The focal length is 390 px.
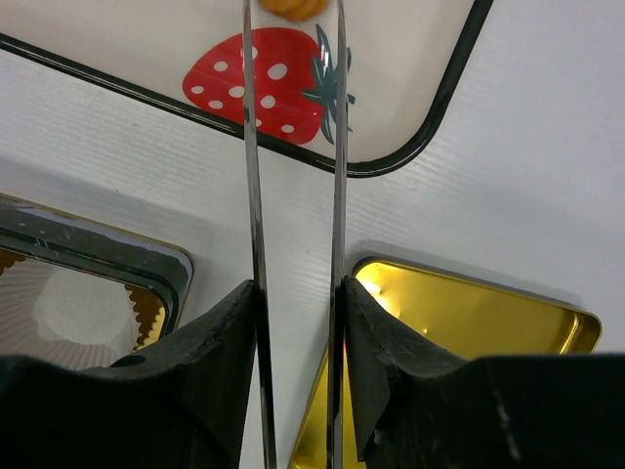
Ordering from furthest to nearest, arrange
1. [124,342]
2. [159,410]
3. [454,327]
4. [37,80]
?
[454,327] → [124,342] → [37,80] → [159,410]

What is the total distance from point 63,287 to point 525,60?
0.283m

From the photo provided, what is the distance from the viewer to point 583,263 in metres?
0.250

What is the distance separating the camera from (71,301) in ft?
0.699

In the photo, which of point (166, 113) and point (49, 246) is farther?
point (166, 113)

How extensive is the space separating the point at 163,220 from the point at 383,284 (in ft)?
0.438

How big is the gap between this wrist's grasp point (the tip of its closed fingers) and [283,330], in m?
0.100

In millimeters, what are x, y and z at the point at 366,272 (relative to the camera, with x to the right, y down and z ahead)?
(32, 21, 233)

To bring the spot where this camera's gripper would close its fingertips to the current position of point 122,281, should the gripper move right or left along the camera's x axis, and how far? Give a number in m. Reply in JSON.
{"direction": "left", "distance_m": 0.077}

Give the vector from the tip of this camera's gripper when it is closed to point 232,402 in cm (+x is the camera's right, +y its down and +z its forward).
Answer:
(-1.5, 2.2, -5.3)

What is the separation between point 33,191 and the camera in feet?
0.659

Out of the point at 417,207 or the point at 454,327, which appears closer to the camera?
the point at 417,207

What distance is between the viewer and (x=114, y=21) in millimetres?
182

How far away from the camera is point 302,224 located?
222mm

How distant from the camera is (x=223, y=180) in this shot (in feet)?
0.690

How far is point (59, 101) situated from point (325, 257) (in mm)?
161

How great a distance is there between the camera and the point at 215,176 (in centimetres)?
20.9

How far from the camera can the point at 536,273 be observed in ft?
0.814

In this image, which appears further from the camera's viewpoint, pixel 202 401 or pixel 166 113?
pixel 166 113

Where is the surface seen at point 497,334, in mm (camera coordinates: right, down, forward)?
(123, 65, 257)

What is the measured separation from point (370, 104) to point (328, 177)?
45mm

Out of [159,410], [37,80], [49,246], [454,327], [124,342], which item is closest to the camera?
[159,410]

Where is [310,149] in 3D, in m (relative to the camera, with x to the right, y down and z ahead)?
(-0.002, -0.045, 0.199)

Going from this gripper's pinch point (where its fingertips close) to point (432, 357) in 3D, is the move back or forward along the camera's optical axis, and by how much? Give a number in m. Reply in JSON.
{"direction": "back", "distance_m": 0.075}

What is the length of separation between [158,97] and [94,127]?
0.138 ft

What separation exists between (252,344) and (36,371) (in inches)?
3.65

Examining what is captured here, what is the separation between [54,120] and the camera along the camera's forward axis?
193 mm
